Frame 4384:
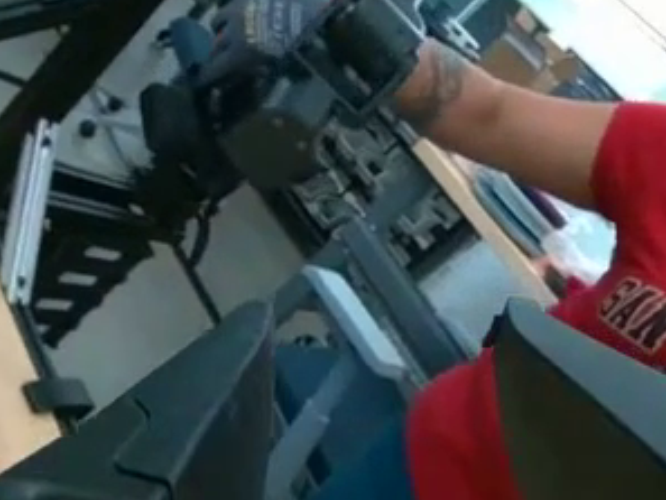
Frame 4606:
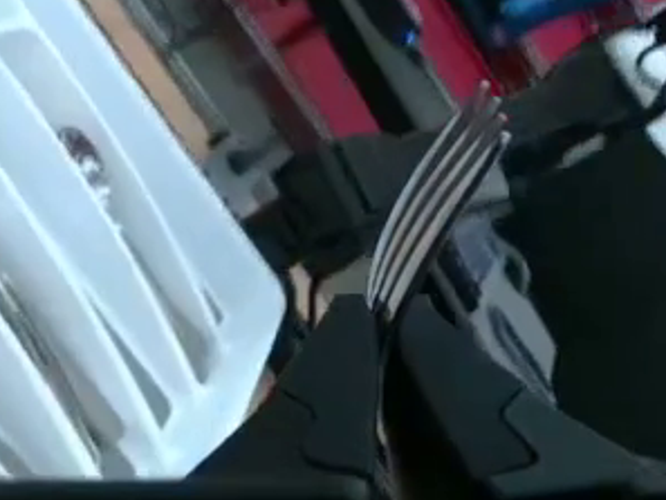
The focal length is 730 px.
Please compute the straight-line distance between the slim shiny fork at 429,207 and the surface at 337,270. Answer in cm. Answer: 48.4 centimeters
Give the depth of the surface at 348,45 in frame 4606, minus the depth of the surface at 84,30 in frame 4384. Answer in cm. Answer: 46.5 centimeters
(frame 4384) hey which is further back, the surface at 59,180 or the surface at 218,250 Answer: the surface at 218,250
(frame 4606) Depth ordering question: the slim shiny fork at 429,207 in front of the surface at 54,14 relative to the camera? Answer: yes
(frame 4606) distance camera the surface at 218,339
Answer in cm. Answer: 50.8 centimeters
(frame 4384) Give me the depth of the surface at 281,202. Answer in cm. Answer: 375.4 centimeters
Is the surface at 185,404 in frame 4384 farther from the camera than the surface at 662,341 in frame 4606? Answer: no
